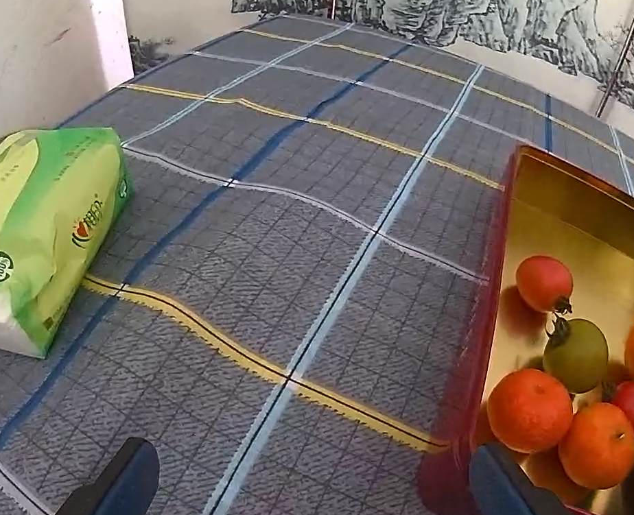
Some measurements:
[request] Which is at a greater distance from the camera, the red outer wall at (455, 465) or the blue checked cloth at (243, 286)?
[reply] The blue checked cloth is further.
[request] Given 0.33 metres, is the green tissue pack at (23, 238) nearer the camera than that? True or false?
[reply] True.
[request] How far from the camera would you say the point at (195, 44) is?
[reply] That's 0.798 metres.
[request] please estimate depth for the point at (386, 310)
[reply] The camera is 0.214 metres from the point at (386, 310).
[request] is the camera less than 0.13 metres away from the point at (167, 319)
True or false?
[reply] False.
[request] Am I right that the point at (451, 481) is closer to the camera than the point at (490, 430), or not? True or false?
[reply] True.
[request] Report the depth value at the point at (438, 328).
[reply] I'd estimate 0.210 metres.
